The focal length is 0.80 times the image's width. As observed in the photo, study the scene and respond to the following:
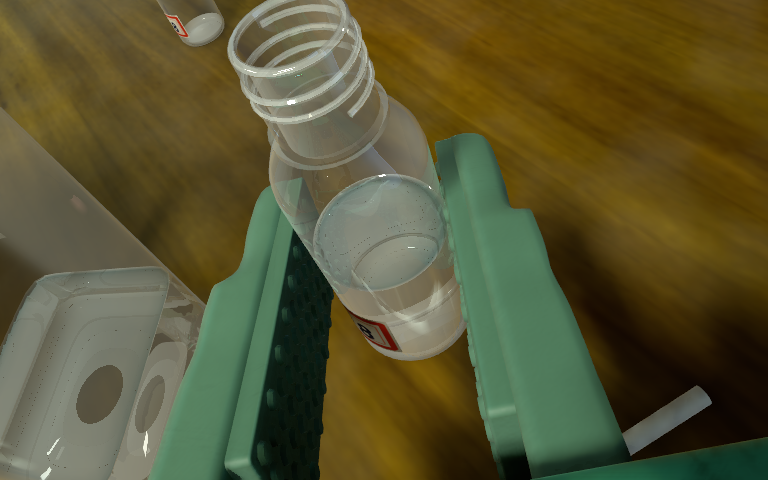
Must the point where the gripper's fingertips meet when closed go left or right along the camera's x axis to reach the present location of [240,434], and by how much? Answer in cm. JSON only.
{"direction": "left", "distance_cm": 1.7}

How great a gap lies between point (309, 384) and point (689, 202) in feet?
0.580

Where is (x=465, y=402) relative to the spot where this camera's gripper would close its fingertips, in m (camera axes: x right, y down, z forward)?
(0.027, 0.069, 0.056)

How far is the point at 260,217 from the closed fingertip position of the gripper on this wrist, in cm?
3.7

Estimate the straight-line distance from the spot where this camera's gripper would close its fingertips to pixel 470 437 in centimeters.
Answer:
9.7

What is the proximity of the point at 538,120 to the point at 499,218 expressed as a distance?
17.8 cm

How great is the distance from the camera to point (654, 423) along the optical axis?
158mm

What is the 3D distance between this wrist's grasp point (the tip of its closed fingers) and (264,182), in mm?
147

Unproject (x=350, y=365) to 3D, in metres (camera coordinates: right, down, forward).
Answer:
(-0.012, 0.045, 0.220)

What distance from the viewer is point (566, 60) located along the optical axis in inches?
10.88

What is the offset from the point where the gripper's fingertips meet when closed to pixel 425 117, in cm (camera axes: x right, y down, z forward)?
(1.9, -3.9, 13.3)

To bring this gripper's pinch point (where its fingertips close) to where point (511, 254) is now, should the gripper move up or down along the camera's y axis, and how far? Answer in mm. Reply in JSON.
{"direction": "down", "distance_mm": 18}

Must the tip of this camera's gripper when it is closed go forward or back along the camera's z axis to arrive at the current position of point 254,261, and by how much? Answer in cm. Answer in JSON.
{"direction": "back", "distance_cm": 3.9}

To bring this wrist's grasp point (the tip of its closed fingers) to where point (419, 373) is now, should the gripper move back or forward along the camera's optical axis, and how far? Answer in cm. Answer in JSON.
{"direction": "forward", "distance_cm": 6.6}

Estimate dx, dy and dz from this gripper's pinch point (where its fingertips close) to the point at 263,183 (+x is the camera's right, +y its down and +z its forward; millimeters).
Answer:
(-54, -10, 136)

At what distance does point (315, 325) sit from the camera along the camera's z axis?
112mm

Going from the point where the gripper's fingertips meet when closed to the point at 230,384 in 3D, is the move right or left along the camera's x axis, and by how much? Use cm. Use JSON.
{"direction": "left", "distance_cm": 2.0}

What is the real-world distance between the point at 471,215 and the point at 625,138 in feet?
0.560

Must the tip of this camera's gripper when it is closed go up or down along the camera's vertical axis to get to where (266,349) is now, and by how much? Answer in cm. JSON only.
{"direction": "down", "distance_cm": 3.2}

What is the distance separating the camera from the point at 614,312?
206 millimetres
